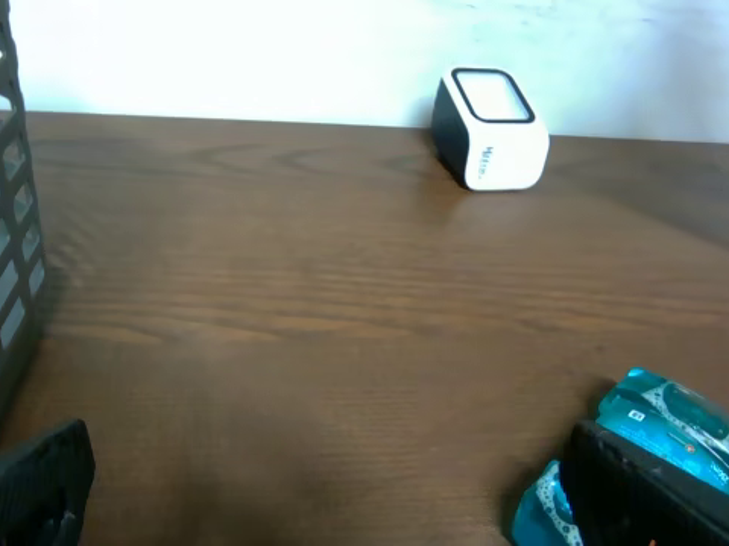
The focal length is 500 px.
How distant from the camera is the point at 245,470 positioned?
0.237 metres

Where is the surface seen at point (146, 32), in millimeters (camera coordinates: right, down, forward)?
(-223, -246, 485)

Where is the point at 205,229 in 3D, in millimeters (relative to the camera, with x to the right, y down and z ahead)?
(-127, -35, 386)

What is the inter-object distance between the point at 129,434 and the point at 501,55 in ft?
1.790

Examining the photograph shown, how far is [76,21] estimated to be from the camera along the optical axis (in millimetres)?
467

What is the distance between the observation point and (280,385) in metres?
0.280

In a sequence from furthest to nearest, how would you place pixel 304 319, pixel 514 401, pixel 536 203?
1. pixel 536 203
2. pixel 304 319
3. pixel 514 401

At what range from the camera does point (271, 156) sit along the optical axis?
498mm

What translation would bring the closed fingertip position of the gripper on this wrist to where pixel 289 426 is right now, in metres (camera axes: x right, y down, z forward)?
(-0.031, 0.048, 0.165)

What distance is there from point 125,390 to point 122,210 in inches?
7.37

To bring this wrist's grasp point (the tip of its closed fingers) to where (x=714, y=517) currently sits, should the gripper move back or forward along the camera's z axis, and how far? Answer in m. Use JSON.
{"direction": "back", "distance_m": 0.031}

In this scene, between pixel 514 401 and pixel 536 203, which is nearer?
pixel 514 401

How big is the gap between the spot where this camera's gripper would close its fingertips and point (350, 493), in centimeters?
16.0

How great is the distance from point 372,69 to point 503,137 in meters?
0.182

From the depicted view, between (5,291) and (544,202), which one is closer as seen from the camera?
(5,291)

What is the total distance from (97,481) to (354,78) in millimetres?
478

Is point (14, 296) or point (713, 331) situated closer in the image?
point (14, 296)

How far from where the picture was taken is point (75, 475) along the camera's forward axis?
90mm

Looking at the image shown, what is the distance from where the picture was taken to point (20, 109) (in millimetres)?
209

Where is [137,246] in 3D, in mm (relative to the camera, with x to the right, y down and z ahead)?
(-170, -20, 356)

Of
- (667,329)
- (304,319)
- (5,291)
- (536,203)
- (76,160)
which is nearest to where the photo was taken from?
(5,291)

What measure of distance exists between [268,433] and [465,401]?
116mm

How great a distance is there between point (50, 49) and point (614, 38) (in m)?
0.620

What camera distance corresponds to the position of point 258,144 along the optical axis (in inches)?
20.33

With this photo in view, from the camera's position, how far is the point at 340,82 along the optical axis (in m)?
0.557

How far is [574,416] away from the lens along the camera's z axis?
29.8cm

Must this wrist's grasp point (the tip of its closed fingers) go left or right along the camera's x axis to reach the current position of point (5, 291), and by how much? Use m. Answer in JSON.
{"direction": "left", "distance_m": 0.154}
